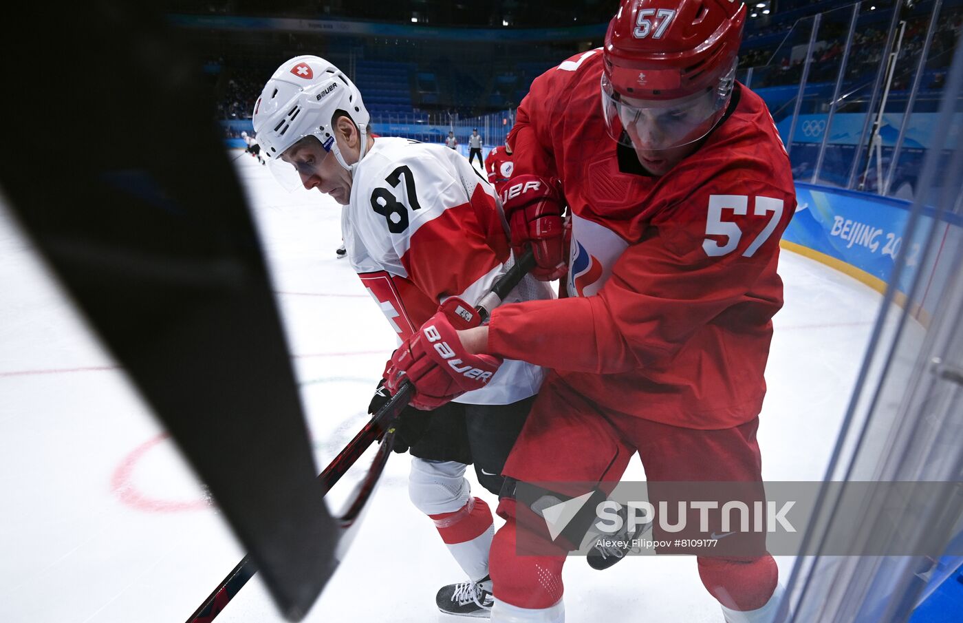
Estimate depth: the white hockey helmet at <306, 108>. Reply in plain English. 137 cm or so.
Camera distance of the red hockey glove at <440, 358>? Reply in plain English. Estimated at 130 cm.
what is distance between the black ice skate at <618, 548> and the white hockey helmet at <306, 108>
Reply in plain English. 126 cm
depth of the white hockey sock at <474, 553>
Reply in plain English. About 184 cm.
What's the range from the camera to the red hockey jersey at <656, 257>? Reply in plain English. Somewhere near 117 cm.
